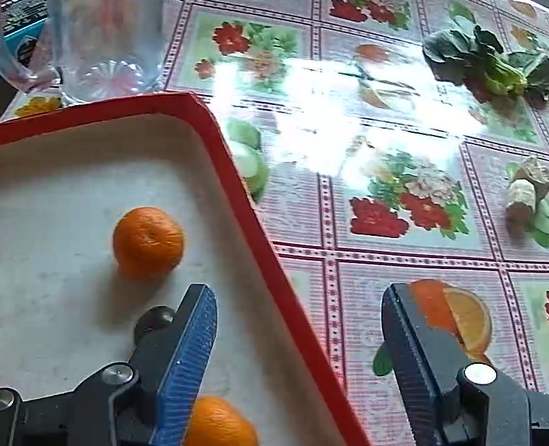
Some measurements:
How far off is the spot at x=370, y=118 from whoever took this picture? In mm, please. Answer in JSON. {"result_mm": 315}
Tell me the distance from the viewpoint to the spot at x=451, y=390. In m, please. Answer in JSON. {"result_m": 0.073}
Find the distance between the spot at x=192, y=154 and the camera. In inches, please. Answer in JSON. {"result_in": 10.1}
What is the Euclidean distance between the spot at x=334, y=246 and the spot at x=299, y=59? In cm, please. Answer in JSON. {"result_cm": 18.4}
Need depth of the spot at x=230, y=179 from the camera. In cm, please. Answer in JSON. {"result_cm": 22.9}
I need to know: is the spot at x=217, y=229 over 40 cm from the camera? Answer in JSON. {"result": false}
